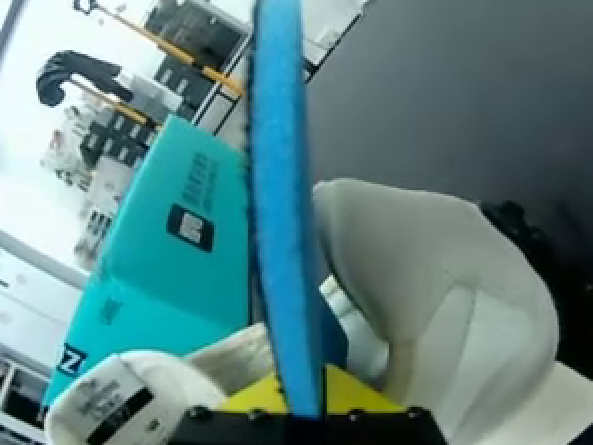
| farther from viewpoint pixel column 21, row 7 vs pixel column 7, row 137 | Pixel column 7, row 137. |
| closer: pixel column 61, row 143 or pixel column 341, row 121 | Pixel column 341, row 121. |
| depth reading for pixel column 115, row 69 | 8 ft. |
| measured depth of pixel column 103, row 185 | 11 ft. |
